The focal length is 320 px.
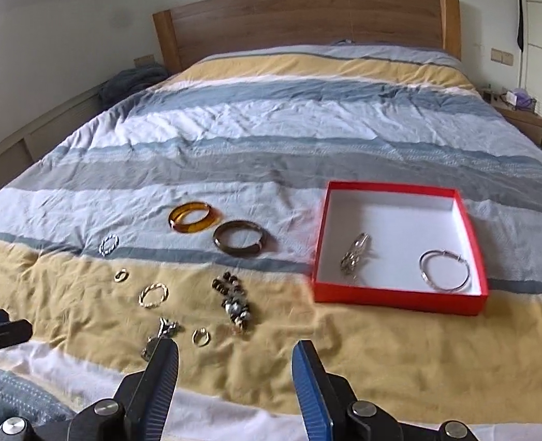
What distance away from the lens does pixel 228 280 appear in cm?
38.5

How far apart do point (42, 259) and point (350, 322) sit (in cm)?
51.9

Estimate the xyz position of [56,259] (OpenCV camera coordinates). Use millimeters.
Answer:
(-370, 58, 462)

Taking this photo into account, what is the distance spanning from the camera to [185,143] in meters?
0.793

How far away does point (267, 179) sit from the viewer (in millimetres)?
569

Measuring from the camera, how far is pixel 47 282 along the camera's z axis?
1.366 ft

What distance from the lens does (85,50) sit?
5.444ft

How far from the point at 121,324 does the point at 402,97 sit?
111.5 centimetres

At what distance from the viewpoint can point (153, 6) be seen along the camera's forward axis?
1.683m

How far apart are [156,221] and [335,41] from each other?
5.382ft

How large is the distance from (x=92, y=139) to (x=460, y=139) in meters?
1.172

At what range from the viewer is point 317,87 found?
3.779ft

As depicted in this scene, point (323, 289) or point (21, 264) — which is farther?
point (21, 264)

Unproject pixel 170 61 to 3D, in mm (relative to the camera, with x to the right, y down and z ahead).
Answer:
(-629, -1087, 1879)

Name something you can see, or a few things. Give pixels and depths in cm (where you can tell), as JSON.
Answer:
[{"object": "chain bracelet", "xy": [355, 258]}, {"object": "brooch", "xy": [169, 327], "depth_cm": 33.4}, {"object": "headboard", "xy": [306, 25], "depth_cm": 161.2}, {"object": "box", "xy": [399, 299], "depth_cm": 31.5}]

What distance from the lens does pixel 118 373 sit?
28.6 centimetres

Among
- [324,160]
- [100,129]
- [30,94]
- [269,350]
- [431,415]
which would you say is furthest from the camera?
[30,94]

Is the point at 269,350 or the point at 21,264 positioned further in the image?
the point at 21,264
